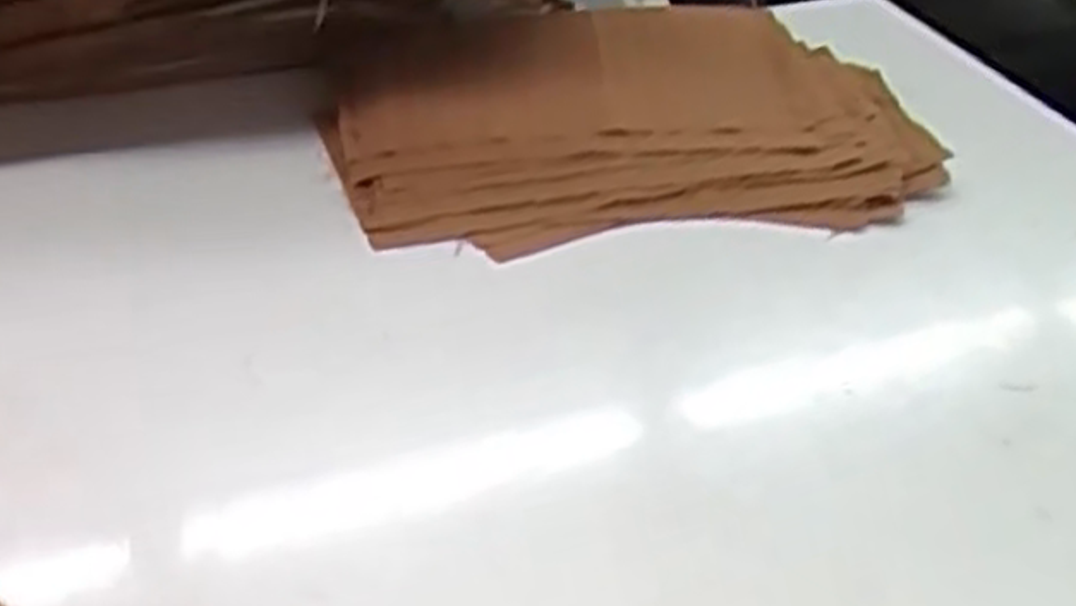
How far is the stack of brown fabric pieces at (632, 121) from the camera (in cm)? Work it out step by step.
Endpoints: (327, 153), (900, 105)
True size ≈ 25.6 cm
Size in pixels = √((900 − 327)² + (153 − 105)²) = 575 px
Focal length ≈ 1190 px
Depth = focal length × true size ÷ size in pixels = 1190 × 25.6 ÷ 575 = 53.0 cm
